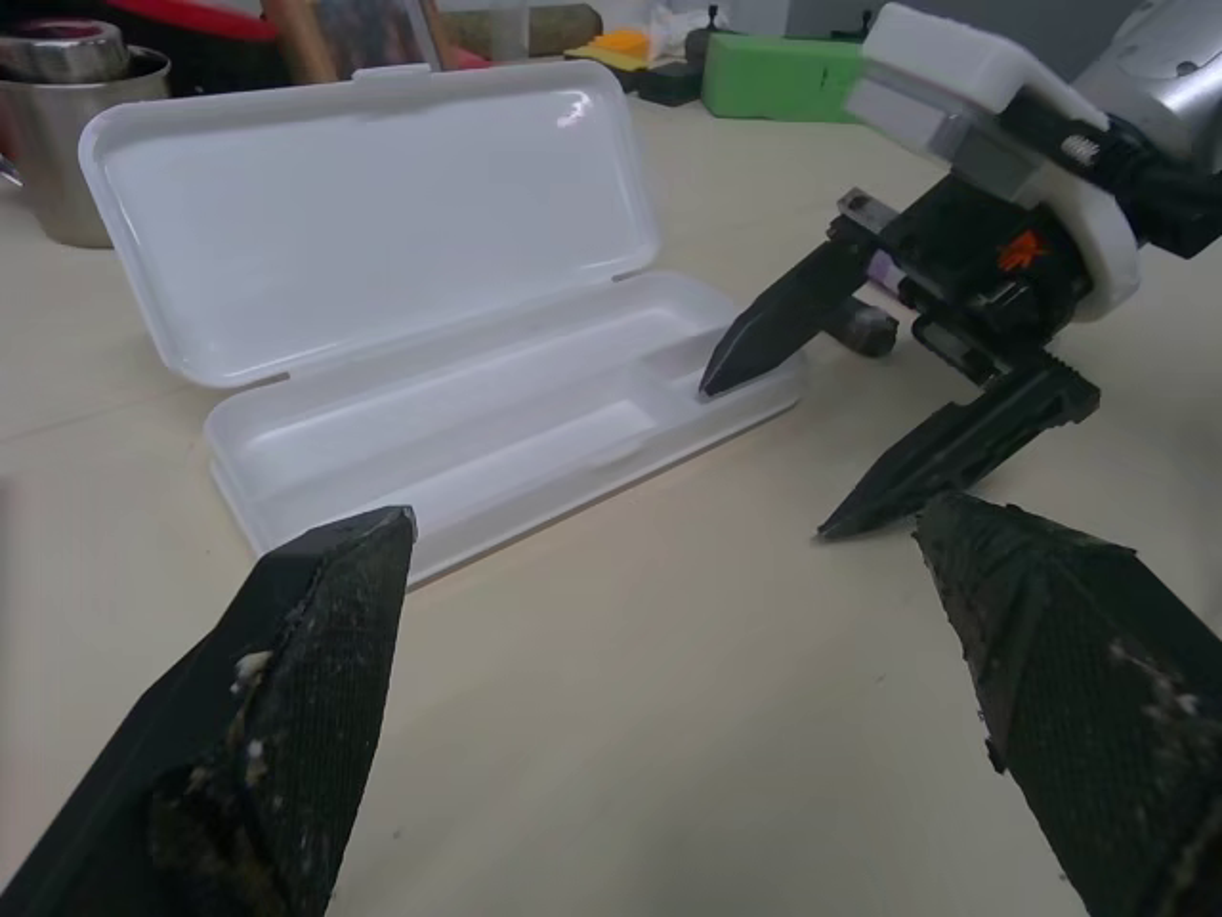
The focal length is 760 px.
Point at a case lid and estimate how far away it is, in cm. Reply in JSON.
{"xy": [298, 228], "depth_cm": 25.1}
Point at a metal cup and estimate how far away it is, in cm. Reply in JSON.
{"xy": [44, 115], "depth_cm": 30.1}
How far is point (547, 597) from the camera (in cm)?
20.1
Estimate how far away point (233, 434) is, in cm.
24.1
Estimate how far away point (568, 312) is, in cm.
30.7
